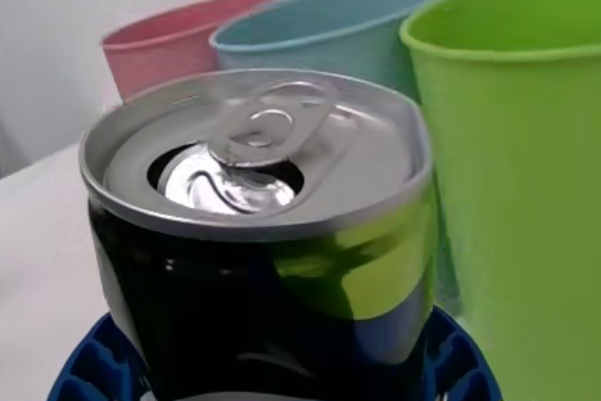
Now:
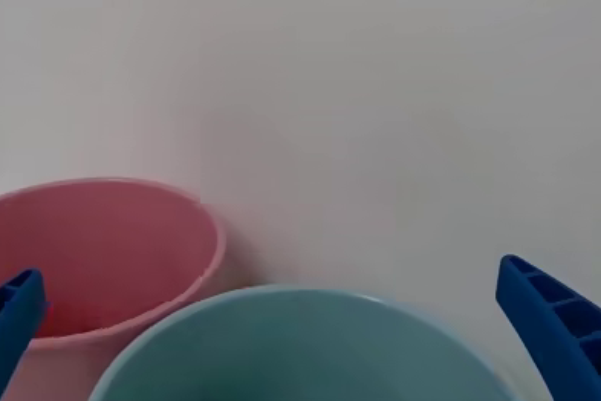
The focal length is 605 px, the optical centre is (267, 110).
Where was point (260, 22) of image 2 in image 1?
out of view
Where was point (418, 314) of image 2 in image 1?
out of view
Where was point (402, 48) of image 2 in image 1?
out of view
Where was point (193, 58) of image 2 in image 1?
out of view
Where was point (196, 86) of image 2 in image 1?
out of view
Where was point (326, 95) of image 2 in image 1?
out of view
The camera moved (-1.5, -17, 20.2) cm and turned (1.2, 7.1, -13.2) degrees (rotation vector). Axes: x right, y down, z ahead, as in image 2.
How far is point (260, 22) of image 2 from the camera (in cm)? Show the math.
Same point in image 1: out of view, so can't triangulate
Depth by eye: about 32.2 cm
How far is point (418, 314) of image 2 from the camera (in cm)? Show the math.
Same point in image 1: out of view, so can't triangulate
Depth by eye: about 27.4 cm
